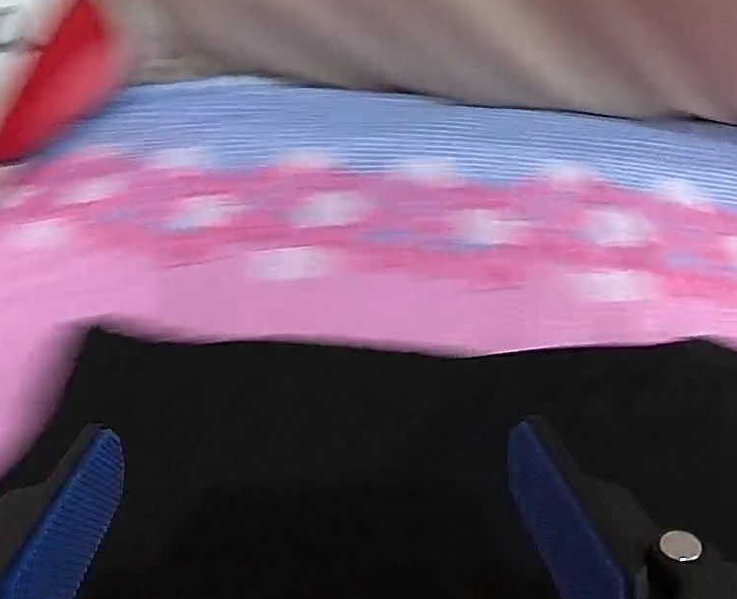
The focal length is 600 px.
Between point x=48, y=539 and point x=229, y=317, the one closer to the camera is point x=48, y=539.
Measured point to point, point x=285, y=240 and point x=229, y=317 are 70 millimeters apart.
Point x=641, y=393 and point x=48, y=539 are 241 millimeters apart.
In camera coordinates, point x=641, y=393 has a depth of 247 millimeters.
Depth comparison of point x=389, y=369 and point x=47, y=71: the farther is point x=47, y=71.
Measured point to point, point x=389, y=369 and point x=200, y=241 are 171 millimeters apart.
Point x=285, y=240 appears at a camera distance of 367 millimeters.
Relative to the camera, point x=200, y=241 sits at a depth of 368 millimeters.
